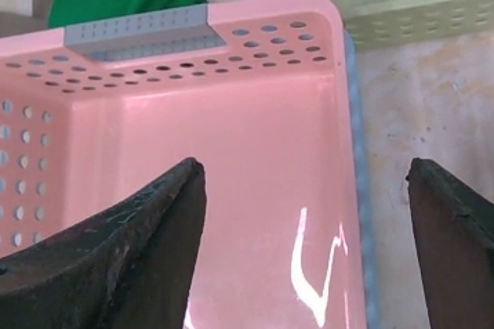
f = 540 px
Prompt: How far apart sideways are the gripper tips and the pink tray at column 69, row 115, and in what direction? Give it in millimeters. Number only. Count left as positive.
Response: +162

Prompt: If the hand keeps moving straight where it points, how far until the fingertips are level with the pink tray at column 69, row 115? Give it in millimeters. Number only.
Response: 138

